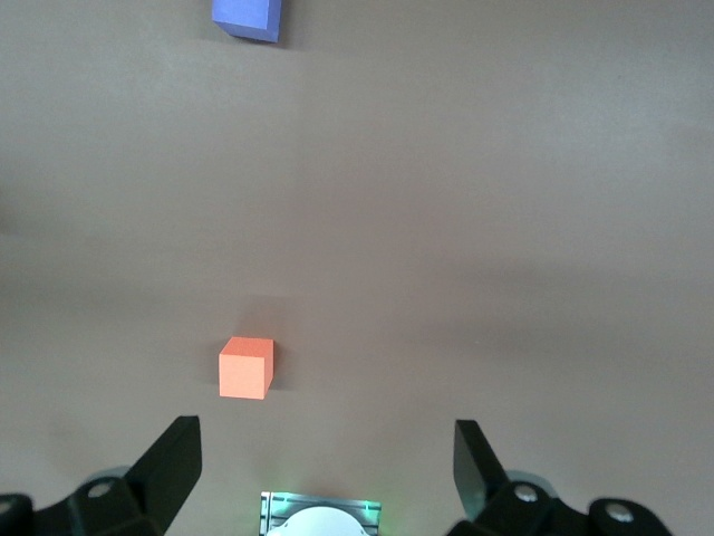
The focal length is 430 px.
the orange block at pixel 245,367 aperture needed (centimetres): 7.7
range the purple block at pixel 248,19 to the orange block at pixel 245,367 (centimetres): 41.3
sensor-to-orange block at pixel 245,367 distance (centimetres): 56.9
